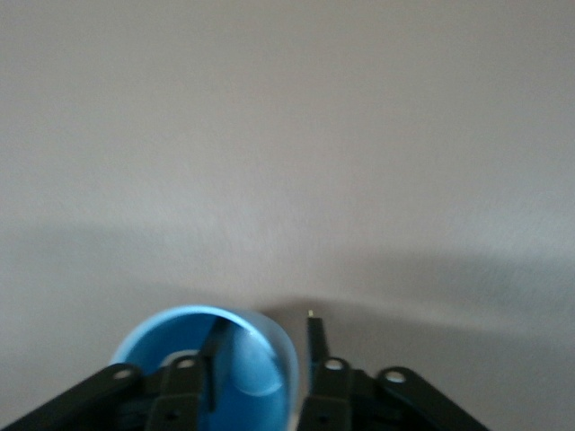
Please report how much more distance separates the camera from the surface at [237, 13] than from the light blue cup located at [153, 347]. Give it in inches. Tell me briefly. Roughly 3.2 inches.
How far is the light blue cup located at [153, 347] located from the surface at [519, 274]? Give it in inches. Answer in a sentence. It comes to 8.8 inches.
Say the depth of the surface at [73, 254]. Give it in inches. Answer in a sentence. Its depth is about 10.5 inches.
